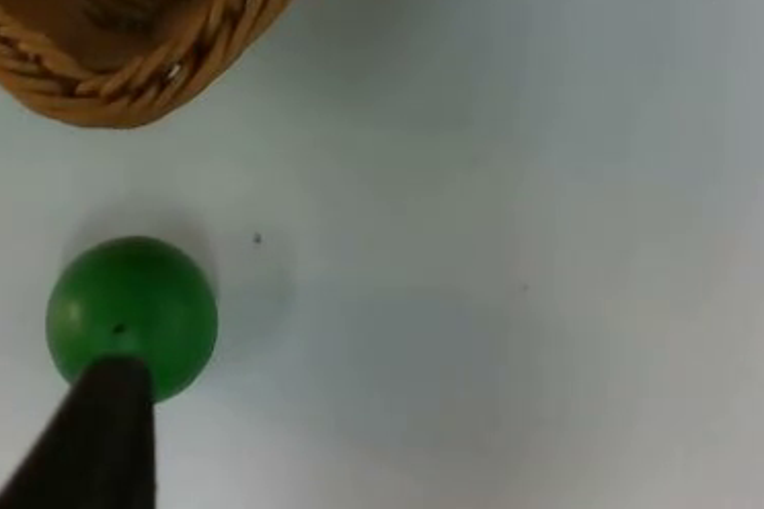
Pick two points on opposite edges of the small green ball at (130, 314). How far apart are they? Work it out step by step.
Real size: about 4.2 cm
Edges: (50, 298), (215, 331)
Size in the image = sqrt((215 - 50)^2 + (331 - 298)^2) = 168 px
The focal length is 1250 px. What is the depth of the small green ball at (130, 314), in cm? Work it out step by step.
Depth = focal length * real size / size in the image = 1250 * 4.2 / 168 = 31.2 cm
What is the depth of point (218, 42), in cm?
28.4
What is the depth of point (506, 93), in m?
0.346
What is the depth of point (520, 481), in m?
0.331
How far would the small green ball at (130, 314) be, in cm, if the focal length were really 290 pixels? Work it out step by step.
Depth = focal length * real size / size in the image = 290 * 4.2 / 168 = 7.2 cm
